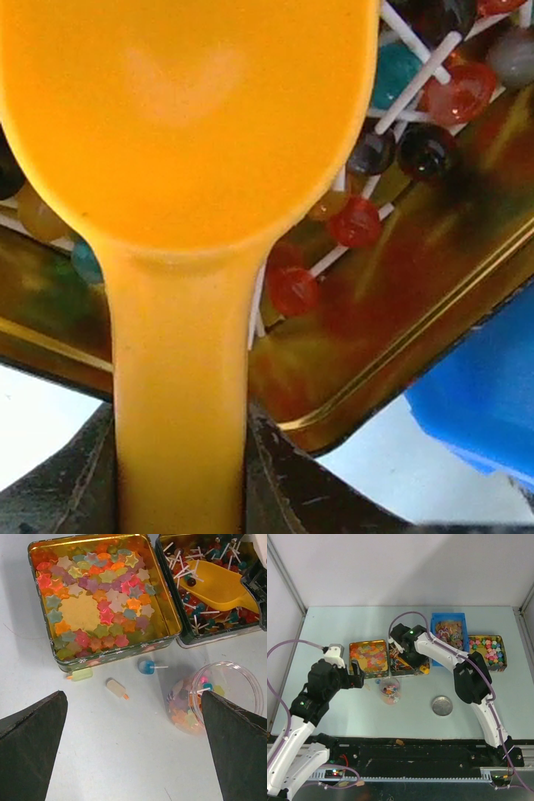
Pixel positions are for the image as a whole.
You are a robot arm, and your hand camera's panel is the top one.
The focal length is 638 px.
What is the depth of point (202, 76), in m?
0.094
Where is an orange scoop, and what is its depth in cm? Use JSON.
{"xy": [186, 109], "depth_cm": 9.4}
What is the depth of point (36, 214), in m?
0.146
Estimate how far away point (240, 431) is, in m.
0.106
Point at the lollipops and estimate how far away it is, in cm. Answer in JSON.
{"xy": [423, 146], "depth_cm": 14.9}
